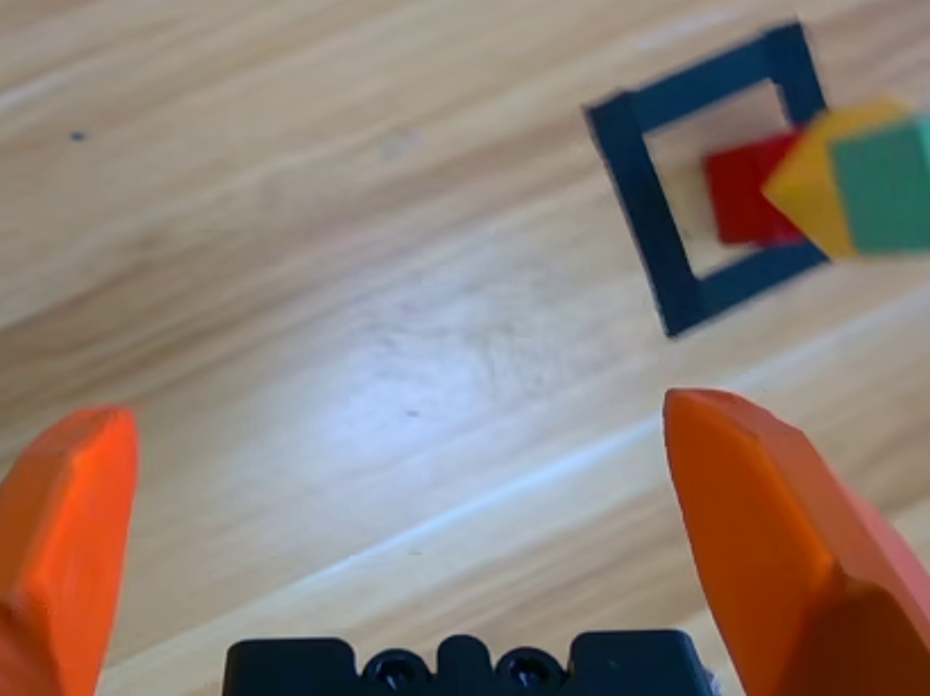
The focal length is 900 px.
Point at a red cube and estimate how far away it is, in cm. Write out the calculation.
Position in the image: (740, 171)
Endpoints: (751, 143), (755, 243)
Size in the image = sqrt((755 - 751)^2 + (243 - 143)^2) = 100 px
Actual size ≈ 3.9 cm
Depth = focal length * actual size / size in the image = 900 * 3.9 / 100 = 35.1 cm
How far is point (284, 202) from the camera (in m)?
0.347
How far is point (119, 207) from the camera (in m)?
0.339
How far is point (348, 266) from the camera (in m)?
0.354
